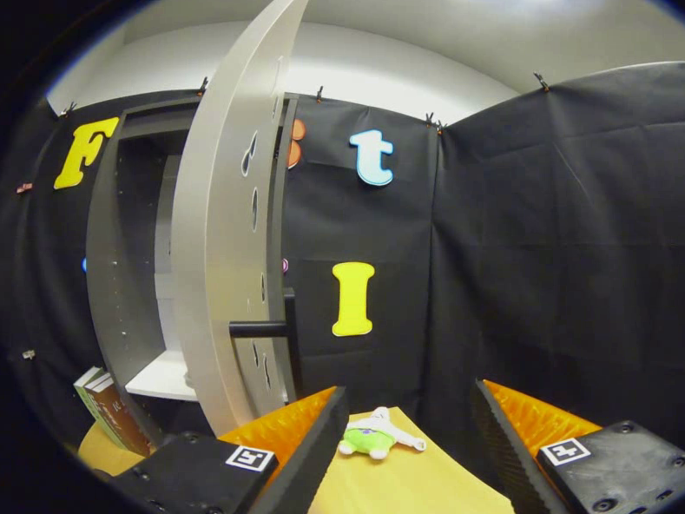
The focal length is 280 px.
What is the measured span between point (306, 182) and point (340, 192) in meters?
0.14

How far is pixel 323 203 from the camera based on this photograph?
3.245 feet

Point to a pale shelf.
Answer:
[161,378]

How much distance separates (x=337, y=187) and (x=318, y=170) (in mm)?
103

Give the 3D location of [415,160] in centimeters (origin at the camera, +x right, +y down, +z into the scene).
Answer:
(28.4, -46.4, 106.9)

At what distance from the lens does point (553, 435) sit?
0.191 feet

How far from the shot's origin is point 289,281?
975 millimetres

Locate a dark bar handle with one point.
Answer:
[260,328]

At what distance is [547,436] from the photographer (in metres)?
0.06

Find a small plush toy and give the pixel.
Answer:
(374, 441)

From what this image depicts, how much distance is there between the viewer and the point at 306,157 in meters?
0.95

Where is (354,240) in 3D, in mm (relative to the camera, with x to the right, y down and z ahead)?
(44, -68, 1032)

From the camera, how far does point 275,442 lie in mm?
84

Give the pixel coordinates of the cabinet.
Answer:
[131, 291]

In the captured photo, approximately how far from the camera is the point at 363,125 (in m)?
1.00

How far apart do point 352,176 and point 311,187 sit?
6.32 inches

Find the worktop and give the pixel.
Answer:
[400, 500]

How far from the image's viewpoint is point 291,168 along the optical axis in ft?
3.10
